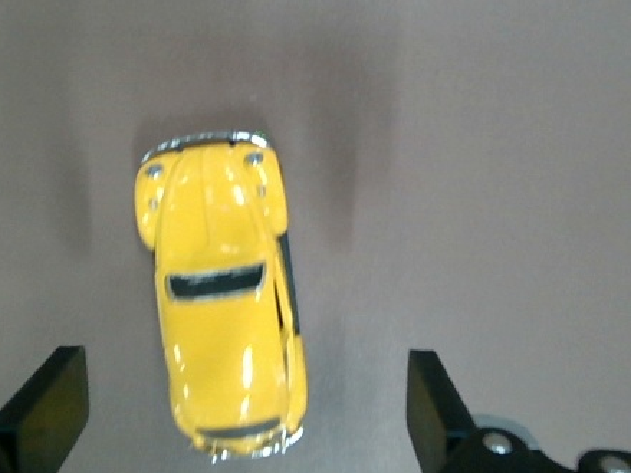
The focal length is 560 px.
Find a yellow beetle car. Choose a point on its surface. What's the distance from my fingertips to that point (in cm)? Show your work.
Where the fingertips would meet: pixel (252, 362), depth ≈ 16.4 cm
Yellow beetle car: pixel (210, 197), depth ≈ 16.5 cm
Ahead = object depth - fingertip depth = 16.5 - 16.4 = 0.1 cm
Right of the fingertips ≈ -1.3 cm
Down from the fingertips ≈ -4.9 cm
Straight-line distance = sqrt(ahead^2 + right^2 + down^2) = sqrt(0.1^2 + (-1.3)^2 + (-4.9)^2) = 5.1 cm
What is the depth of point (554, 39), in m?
0.189
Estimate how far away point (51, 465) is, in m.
0.127
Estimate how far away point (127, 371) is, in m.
0.198
